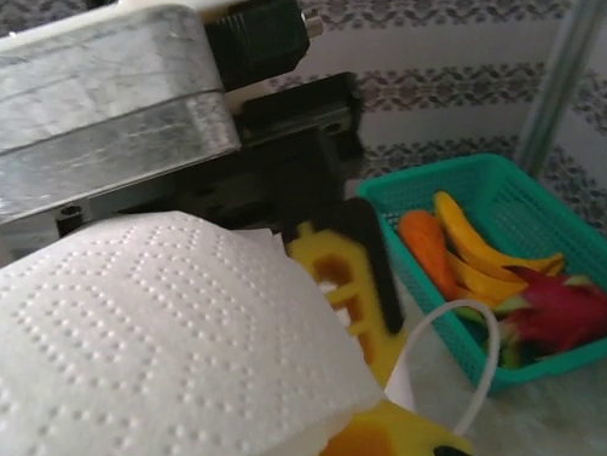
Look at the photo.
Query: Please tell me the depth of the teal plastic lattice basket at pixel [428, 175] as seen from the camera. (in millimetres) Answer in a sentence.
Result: Seen from the camera, the teal plastic lattice basket at pixel [428, 175] lies at a depth of 748 mm.
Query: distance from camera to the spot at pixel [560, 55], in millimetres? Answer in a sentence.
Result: In camera coordinates, the spot at pixel [560, 55] has a depth of 724 mm.
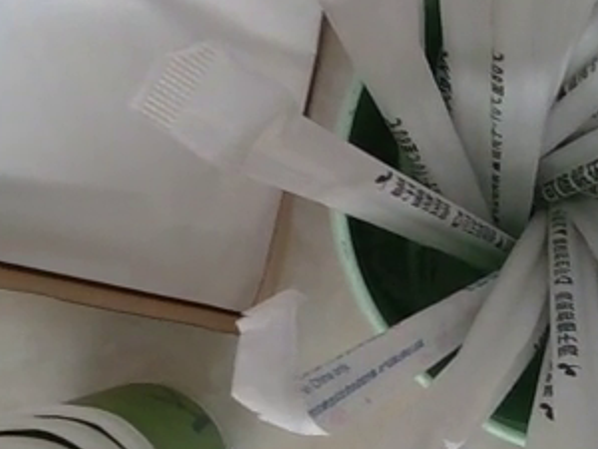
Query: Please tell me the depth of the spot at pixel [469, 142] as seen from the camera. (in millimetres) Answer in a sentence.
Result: Seen from the camera, the spot at pixel [469, 142] lies at a depth of 170 mm.
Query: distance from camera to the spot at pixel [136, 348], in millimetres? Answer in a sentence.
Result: In camera coordinates, the spot at pixel [136, 348] has a depth of 314 mm.
